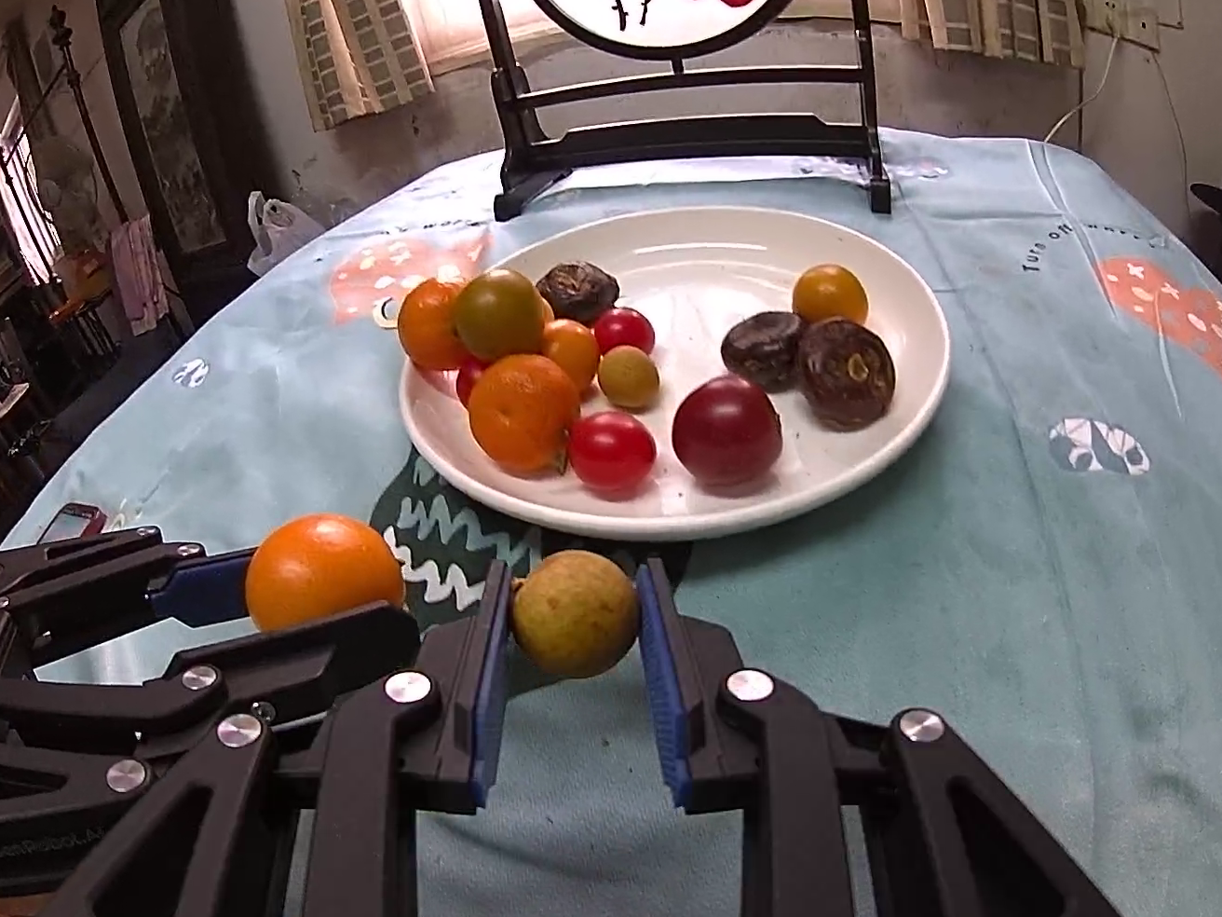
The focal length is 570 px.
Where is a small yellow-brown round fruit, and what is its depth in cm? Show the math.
Pixel: (575, 617)
Edges: (528, 655), (625, 574)
Size in pixels = sqrt((625 - 528)^2 + (655 - 574)^2) = 126 px
True size: about 2.5 cm
Depth = focal length * true size / size in pixels = 570 * 2.5 / 126 = 11.3 cm
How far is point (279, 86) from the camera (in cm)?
124.6
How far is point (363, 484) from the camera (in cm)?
26.5
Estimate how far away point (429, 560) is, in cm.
22.1
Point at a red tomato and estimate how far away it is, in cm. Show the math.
Pixel: (611, 449)
Edges: (568, 453), (657, 453)
Size in pixels = 657 - 568 = 89 px
True size: about 3.2 cm
Depth = focal length * true size / size in pixels = 570 * 3.2 / 89 = 20.5 cm
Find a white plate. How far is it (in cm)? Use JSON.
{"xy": [693, 268], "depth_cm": 33.5}
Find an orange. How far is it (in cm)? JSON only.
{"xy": [316, 567], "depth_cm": 11.3}
